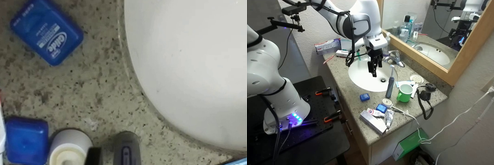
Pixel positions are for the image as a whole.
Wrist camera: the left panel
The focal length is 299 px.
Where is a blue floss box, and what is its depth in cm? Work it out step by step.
Location: (47, 28)
Endpoints: (29, 48), (63, 11)
Apparent size = √((63 - 29)² + (48 - 11)²) = 50 px
Physical size ≈ 4.2 cm
Distance = focal length · physical size / apparent size = 299 · 4.2 / 50 = 25.1 cm
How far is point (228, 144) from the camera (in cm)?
34.3
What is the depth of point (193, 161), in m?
0.341
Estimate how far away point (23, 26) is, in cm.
24.6
